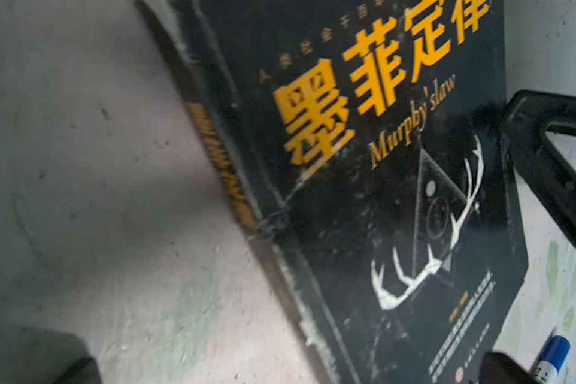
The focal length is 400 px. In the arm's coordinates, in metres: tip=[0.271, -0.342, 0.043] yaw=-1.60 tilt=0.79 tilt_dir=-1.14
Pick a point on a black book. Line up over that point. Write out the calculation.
Black book: at (330, 38)
Where the gripper would land: (209, 314)
Gap right in the picture ≈ 0.024 m
Gap up in the picture ≈ 0.074 m
Picture right, in the arm's axes = (cos(yaw), sin(yaw)) = (cos(-1.60), sin(-1.60)) = (-0.029, -1.000)
Picture up, in the arm's axes = (-sin(yaw), cos(yaw)) = (1.000, -0.029)
Move = gap right × picture right + gap up × picture up = 0.024 × (-0.029, -1.000) + 0.074 × (1.000, -0.029) = (0.073, -0.026) m
Goal = tip + move = (0.271, -0.342) + (0.073, -0.026) = (0.344, -0.368) m
Distance to move = √(0.073² + (-0.026)²) = 0.077 m
Lined up before moving (within 0.02 m)? 0.077 ≥ 0.02, so no
